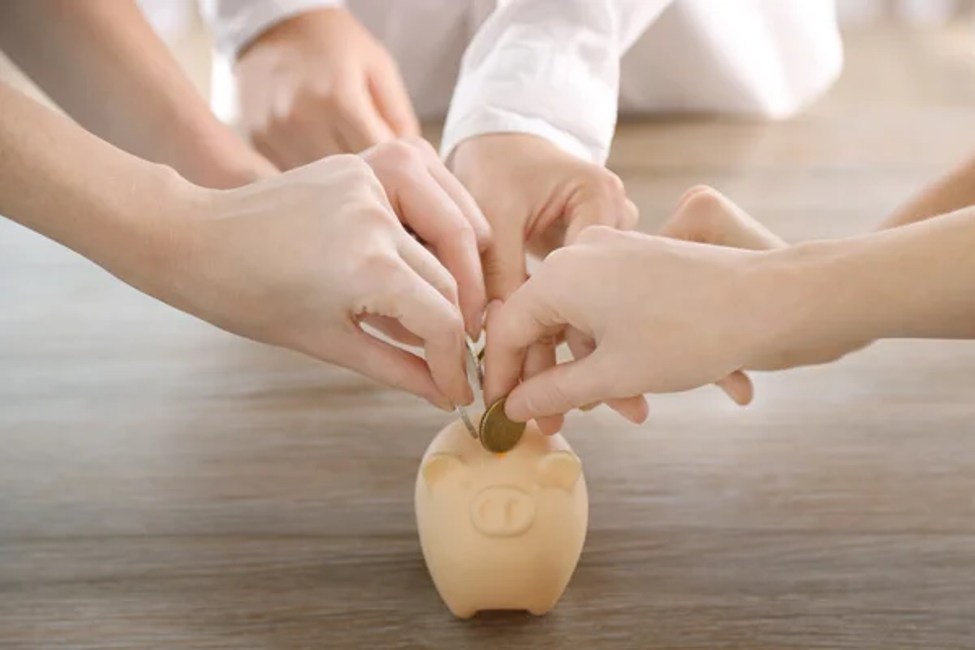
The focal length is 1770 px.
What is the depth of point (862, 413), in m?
0.946
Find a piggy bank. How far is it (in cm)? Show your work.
Position in the image: (501, 520)
Edges: (478, 415), (509, 608)
Size in the image = √((509 − 478)² + (608 − 415)²) = 195 px
Real size ≈ 8.8 cm
Depth = focal length × real size / size in the image = 1770 × 8.8 / 195 = 79.9 cm
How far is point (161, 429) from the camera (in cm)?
94.2
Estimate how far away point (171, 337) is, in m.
1.042
